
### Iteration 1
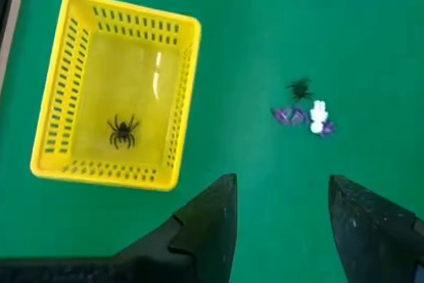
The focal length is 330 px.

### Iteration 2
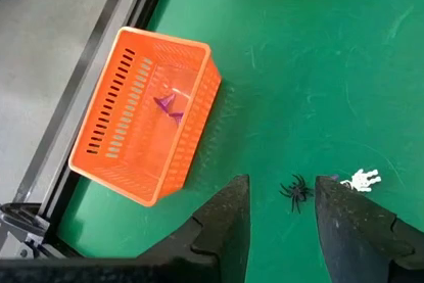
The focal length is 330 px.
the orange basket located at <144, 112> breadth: 115 mm
